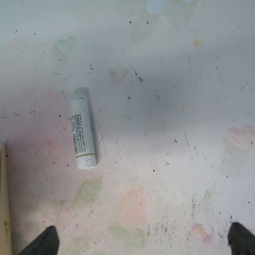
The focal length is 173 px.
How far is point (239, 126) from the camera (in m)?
0.241
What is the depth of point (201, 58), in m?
0.263
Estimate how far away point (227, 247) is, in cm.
21.6
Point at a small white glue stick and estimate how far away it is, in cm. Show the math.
Pixel: (83, 130)
Edge pixels: (71, 130), (91, 127)
Apparent size = √((91 - 71)² + (130 - 127)²) = 20 px
Physical size ≈ 2.6 cm
Depth = focal length · physical size / apparent size = 173 · 2.6 / 20 = 22.5 cm
